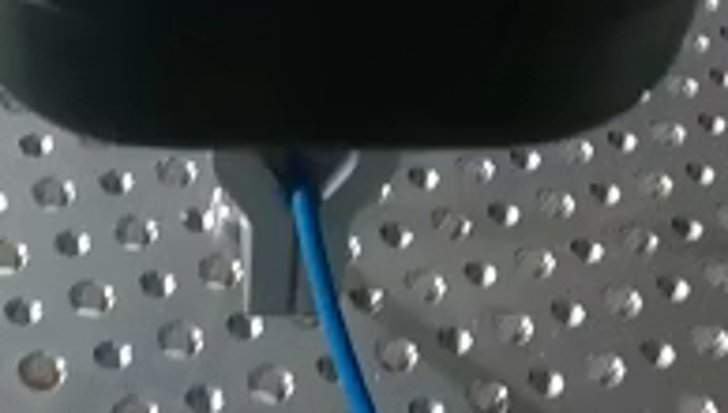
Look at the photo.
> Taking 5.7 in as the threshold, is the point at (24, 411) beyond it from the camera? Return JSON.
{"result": true}
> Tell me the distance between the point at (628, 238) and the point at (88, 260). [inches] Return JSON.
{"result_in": 5.0}
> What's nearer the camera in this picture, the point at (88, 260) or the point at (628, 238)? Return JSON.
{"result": "point at (88, 260)"}
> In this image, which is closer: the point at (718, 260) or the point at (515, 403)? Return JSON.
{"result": "point at (515, 403)"}
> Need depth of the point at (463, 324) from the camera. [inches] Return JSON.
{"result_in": 9.7}
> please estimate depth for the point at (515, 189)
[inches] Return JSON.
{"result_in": 10.8}
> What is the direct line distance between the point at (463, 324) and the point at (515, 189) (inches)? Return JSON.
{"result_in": 1.7}
